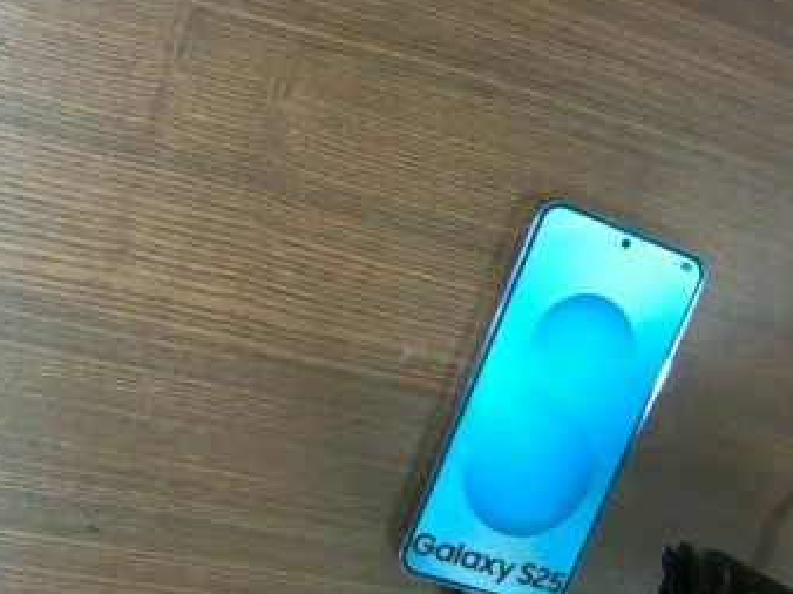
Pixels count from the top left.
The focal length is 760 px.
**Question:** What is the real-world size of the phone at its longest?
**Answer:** Approx. 14.5 centimetres

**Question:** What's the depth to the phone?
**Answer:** Approx. 27.3 centimetres

